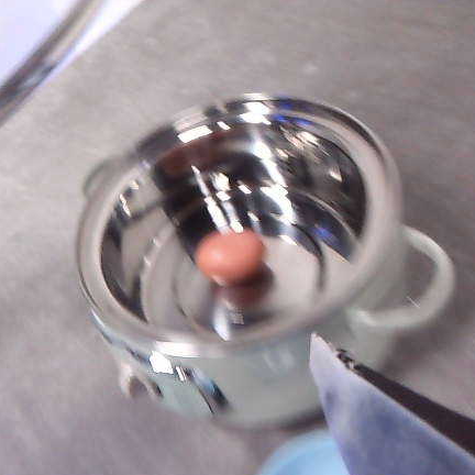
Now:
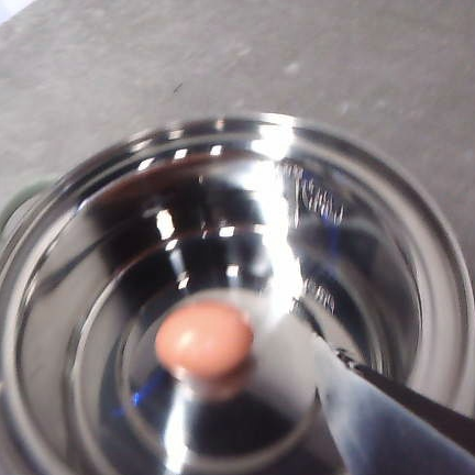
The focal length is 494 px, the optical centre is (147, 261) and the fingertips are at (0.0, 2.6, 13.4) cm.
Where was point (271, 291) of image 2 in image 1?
[280, 226]
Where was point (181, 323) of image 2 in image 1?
[215, 244]
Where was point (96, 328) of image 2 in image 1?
[160, 261]
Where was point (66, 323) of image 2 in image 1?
[139, 257]
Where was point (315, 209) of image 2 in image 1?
[305, 162]
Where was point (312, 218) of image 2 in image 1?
[305, 169]
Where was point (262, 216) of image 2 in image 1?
[270, 171]
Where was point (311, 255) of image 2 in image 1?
[310, 199]
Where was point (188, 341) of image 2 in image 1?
[219, 255]
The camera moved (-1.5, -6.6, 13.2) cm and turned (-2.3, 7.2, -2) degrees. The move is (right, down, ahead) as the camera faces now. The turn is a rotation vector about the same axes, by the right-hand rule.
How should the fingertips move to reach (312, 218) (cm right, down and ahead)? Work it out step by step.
In image 1: (305, 169)
Lens distortion: small
With the camera's turn undone = (305, 169) rotated by (2.3, -7.2, 2) degrees = (243, 156)
Parallax in x = 243 - 312 = -69 px
Pixels from centre = 243 - 147 = 96 px
Depth = (focal length * move right - pixels from centre * move ahead) / parallax = (494 * (-1.5) - 96 * 13.2) / (-69) = (-741 - 1267.2) / (-69) = -2008.2 / (-69) = 29.1 cm
Right of the camera = (x - centre x) * depth / focal length = (312 - 147) * 29.1 / 494 = 9.7 cm
Down from the camera = (y - centre y) * depth / focal length = (218 - 261) * 29.1 / 494 = -2.5 cm
From the fingertips = (right, down, depth) - fingertips = (9.7, -2.5, 29.1) - (0.0, 2.6, 13.4) = (9.7, -5.1, 15.7) cm
Between the fingers? no
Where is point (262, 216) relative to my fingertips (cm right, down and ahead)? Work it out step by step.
In image 1: (270, 171)
Lens distortion: small
With the camera's turn undone = (270, 171) rotated by (2.3, -7.2, 2) degrees = (210, 156)
Parallax in y = 156 - 216 = -60 px
Pixels from centre = 156 - 261 = -105 px
Depth = (focal length * move down - pixels from centre * move ahead) / parallax = (494 * (-6.6) - (-105) * 13.2) / (-60) = (-3260.4 - (-1386)) / (-60) = -1874.4 / (-60) = 31.2 cm
Right of the camera = (x - centre x) * depth / focal length = (262 - 147) * 31.2 / 494 = 7.3 cm
Down from the camera = (y - centre y) * depth / focal length = (216 - 261) * 31.2 / 494 = -2.8 cm
From the fingertips = (right, down, depth) - fingertips = (7.3, -2.8, 31.2) - (0.0, 2.6, 13.4) = (7.3, -5.4, 17.8) cm
Between the fingers? no
